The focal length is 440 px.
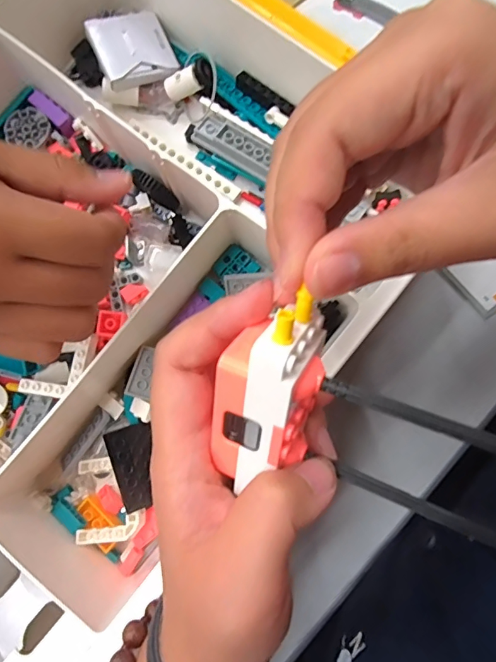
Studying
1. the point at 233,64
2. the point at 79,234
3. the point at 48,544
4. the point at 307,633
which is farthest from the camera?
the point at 233,64

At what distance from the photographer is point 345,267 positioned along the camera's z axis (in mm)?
115

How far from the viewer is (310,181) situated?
0.111 metres

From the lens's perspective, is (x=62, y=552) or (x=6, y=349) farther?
(x=62, y=552)

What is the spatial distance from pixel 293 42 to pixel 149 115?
0.121 metres

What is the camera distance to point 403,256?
0.376ft

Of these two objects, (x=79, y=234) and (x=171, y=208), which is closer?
(x=79, y=234)

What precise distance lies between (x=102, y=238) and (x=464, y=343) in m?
0.242

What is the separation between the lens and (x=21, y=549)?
0.223m

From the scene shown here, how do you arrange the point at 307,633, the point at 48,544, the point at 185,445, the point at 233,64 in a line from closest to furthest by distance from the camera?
the point at 185,445
the point at 48,544
the point at 307,633
the point at 233,64

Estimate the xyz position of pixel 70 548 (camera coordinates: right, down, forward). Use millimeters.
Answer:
(-100, 122, 249)

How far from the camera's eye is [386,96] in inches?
4.06

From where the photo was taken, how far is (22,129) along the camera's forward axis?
309mm

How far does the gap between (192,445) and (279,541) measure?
0.126 feet

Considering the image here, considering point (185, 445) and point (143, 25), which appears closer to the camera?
point (185, 445)

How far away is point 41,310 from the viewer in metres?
0.191

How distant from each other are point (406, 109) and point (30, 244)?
0.142 metres

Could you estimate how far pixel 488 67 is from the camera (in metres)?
0.099

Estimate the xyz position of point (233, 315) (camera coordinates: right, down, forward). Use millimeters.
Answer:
(-4, -5, 135)

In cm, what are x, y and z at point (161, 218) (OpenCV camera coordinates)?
(-5.9, -7.7, 30.1)

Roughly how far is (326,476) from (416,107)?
103 millimetres

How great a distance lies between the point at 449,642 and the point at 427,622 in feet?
0.046

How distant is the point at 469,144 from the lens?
0.368 ft
